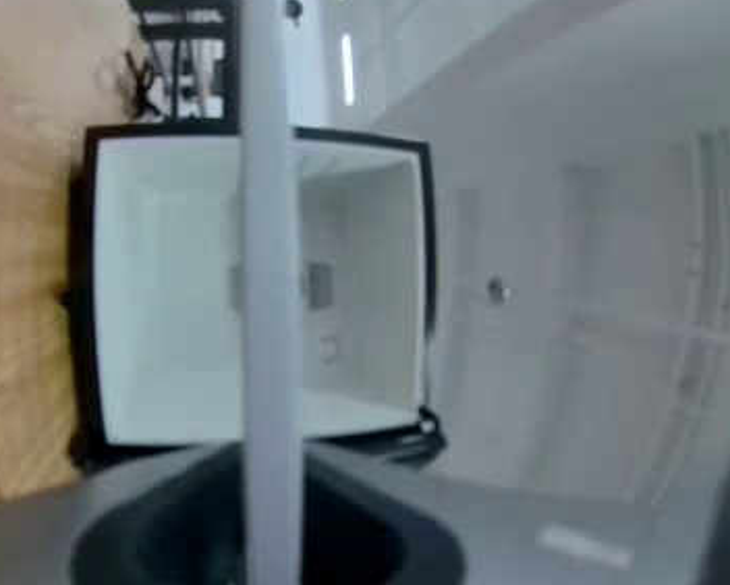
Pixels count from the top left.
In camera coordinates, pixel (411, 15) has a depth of 2.788 metres.
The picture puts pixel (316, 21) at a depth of 3.951 metres.
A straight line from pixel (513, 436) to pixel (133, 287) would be 3.089 metres long.
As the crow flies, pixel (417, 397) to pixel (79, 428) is 0.449 metres.
